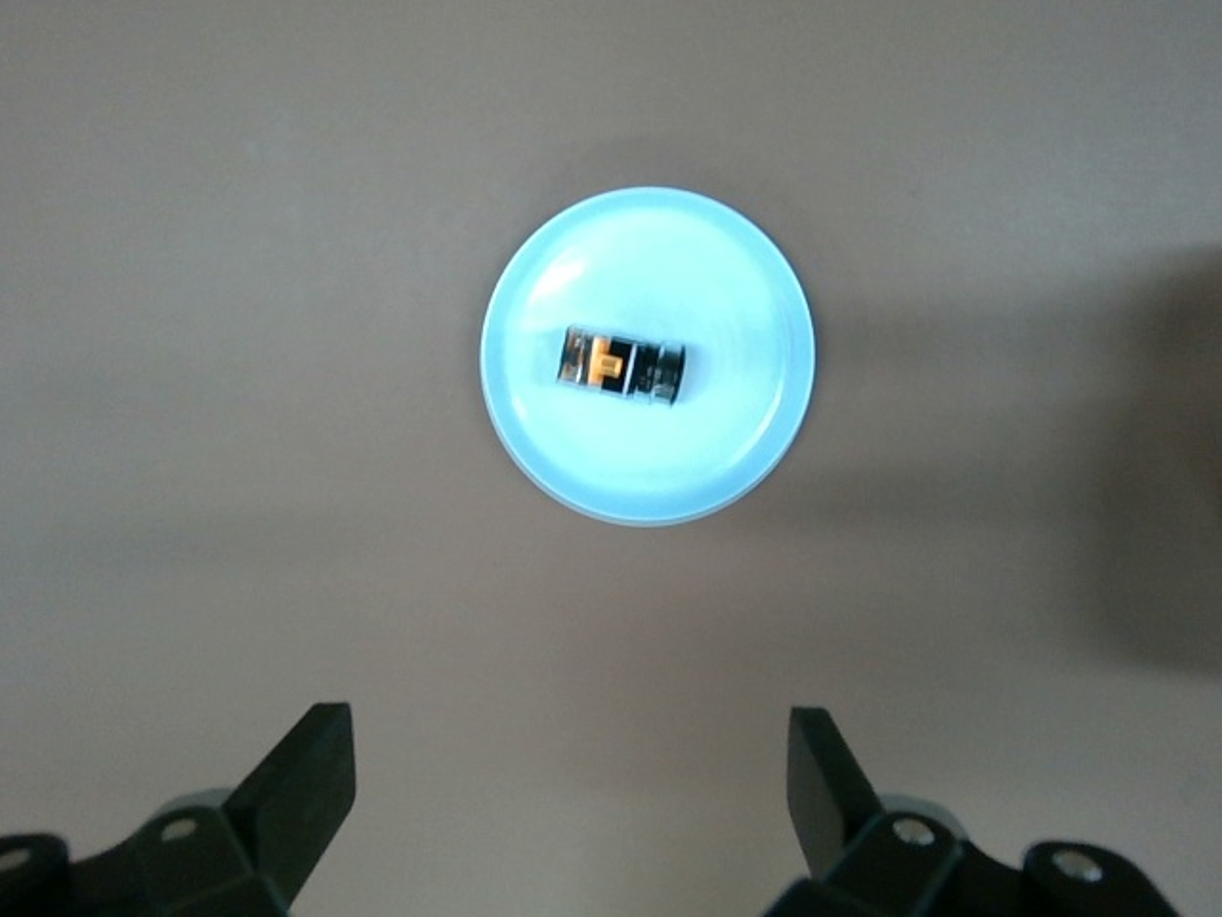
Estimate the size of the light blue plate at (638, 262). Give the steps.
Actual size ≈ 18.8 cm
Edge pixels: (648, 188), (648, 524)
Size in the image = 524 - 188 = 336 px
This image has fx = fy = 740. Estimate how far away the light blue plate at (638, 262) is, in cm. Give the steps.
Depth = focal length * actual size / size in the image = 740 * 18.8 / 336 = 41.4 cm
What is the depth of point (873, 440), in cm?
43.4
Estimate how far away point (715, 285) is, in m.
0.41
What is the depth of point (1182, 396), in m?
0.42
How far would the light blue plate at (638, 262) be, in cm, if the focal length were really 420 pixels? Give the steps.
Depth = focal length * actual size / size in the image = 420 * 18.8 / 336 = 23.5 cm
